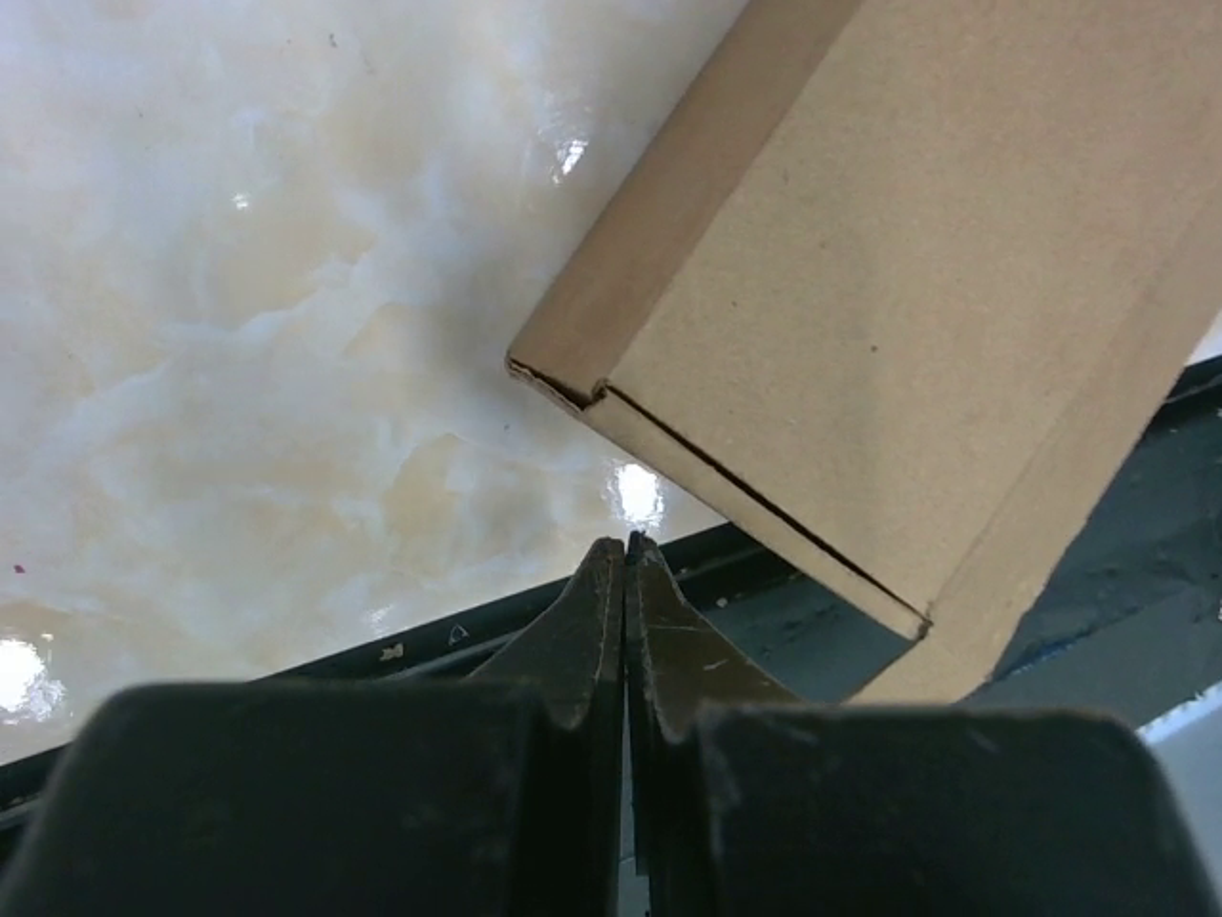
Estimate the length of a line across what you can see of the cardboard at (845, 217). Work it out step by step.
True size ~ 12.7 cm
Edge pixels: (679, 105), (1146, 421)
Size in the image = sqrt((1146 - 679)**2 + (421 - 105)**2) = 564 px
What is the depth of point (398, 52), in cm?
13.6
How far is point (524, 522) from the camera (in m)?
0.169
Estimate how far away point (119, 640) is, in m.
0.142
